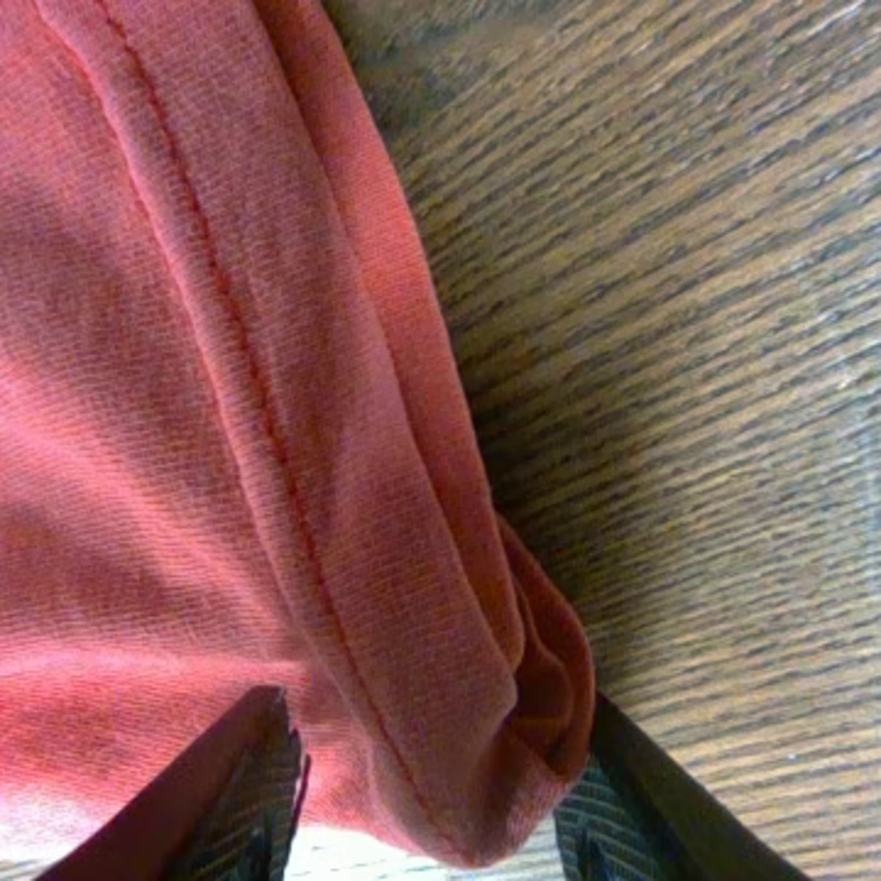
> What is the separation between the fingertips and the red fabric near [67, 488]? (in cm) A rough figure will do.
5 centimetres.
